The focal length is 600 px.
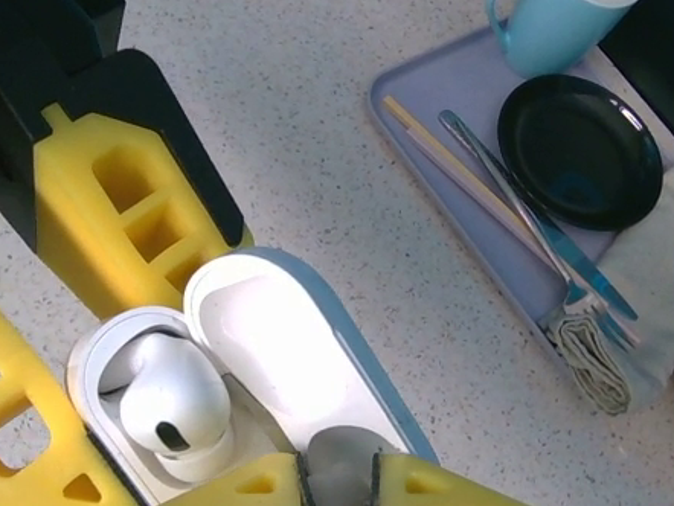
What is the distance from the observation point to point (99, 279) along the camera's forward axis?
4.36 inches

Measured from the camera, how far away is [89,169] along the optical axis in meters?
0.103

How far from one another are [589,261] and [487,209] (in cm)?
9.0

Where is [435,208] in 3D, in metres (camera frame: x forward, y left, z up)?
(0.473, -0.077, 0.035)

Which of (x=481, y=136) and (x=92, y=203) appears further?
(x=481, y=136)

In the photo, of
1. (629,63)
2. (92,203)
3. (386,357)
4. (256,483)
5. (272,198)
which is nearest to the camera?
(256,483)

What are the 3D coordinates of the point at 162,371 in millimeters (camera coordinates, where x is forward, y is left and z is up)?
(85, 25, -17)

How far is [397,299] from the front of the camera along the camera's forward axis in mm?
435

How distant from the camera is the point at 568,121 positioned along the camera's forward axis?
0.514 m

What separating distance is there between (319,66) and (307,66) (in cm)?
1.0

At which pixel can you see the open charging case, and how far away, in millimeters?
[287,351], 90 millimeters

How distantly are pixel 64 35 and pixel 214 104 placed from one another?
36.7cm

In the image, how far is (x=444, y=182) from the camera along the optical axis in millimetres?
479

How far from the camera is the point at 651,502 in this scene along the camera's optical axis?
1.362 ft

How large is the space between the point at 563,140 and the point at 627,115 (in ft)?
0.210

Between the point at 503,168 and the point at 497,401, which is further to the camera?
the point at 503,168

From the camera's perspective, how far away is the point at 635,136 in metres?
0.511

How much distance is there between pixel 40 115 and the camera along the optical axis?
10.3 centimetres
